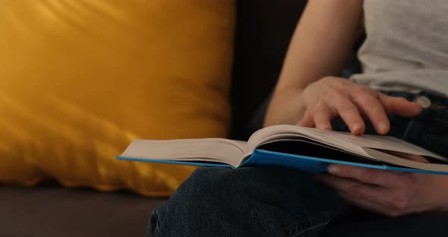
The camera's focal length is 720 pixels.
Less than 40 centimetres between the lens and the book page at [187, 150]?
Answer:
no
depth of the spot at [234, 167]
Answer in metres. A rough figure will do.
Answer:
0.86 metres
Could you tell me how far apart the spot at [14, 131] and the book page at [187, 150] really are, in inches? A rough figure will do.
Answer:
19 inches
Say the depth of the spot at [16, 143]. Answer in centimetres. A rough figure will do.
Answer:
124 centimetres
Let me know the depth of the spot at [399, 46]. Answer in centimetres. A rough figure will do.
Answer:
119 centimetres
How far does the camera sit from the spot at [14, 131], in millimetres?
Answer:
1237 millimetres
